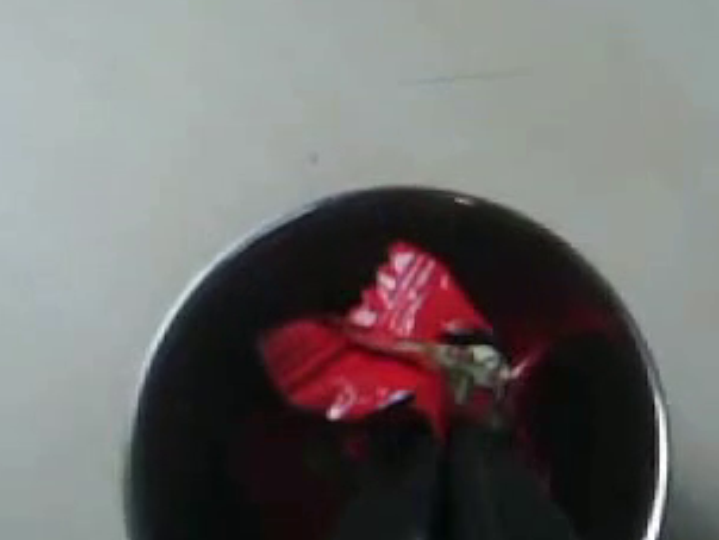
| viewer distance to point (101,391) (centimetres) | 22.3 |
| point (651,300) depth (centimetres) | 22.5 |
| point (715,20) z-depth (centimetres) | 24.5 |
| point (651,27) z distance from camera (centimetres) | 24.5 |
